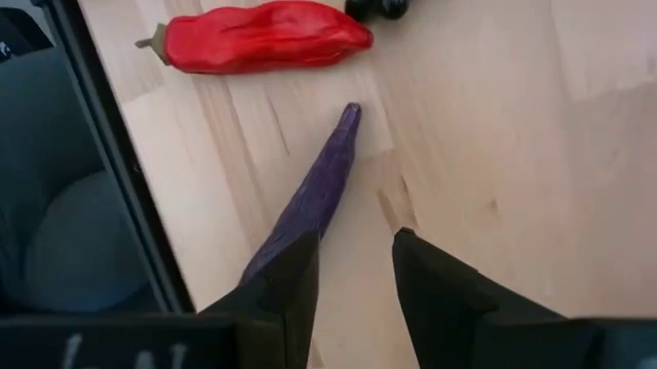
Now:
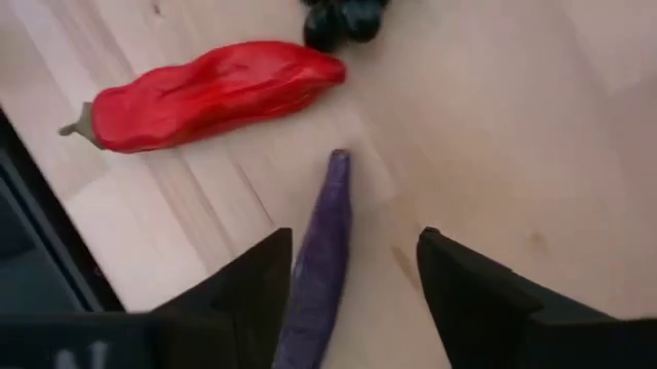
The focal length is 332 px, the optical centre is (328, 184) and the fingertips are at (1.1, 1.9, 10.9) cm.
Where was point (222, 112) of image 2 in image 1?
[270, 53]
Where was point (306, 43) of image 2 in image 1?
[346, 11]
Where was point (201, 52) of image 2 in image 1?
[263, 2]
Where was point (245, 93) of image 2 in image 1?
[291, 42]
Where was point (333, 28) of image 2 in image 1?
[368, 2]
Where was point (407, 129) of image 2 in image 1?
[410, 98]
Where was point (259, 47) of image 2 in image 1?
[309, 7]
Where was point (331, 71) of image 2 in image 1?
[360, 37]
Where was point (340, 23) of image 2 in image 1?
[376, 0]
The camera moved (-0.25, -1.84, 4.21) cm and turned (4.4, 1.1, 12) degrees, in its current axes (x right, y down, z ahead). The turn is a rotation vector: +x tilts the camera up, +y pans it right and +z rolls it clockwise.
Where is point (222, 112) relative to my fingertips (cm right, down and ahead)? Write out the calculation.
Match in image 1: (270, 53)
Lens distortion: small
Without the rotation = (270, 53) rotated by (-4.4, -1.1, -12) degrees = (242, 96)
Parallax in x = 242 - 222 = 20 px
Pixels from centre = 242 - 328 = -86 px
Depth = (focal length * move right - pixels from centre * move ahead) / parallax = (332 * (-0.25) - (-86) * 4.21) / 20 = (-83 - (-362.06)) / 20 = 279.06 / 20 = 14.0 cm
Right of the camera = (x - centre x) * depth / focal length = (222 - 328) * 14.0 / 332 = -4.5 cm
Down from the camera = (y - centre y) * depth / focal length = (112 - 184) * 14.0 / 332 = -3.0 cm
From the fingertips = (right, down, depth) - fingertips = (-4.5, -3.0, 14.0) - (1.1, 1.9, 10.9) = (-5.6, -4.9, 3.1) cm
Would closing now pinch that exact spot? no
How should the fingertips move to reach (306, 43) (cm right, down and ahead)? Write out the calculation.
Match in image 1: (346, 11)
Lens distortion: small
Without the rotation = (346, 11) rotated by (-4.4, -1.1, -12) degrees = (307, 43)
Parallax in x = 307 - 306 = 1 px, too small to triangulate
Depth by eye ≈ 14.8 cm
Right of the camera = (x - centre x) * depth / focal length = (306 - 328) * 14.8 / 332 = -1.0 cm
Down from the camera = (y - centre y) * depth / focal length = (43 - 184) * 14.8 / 332 = -6.3 cm
From the fingertips = (right, down, depth) - fingertips = (-1.0, -6.3, 14.8) - (1.1, 1.9, 10.9) = (-2.1, -8.2, 3.9) cm
Would closing now pinch that exact spot? no
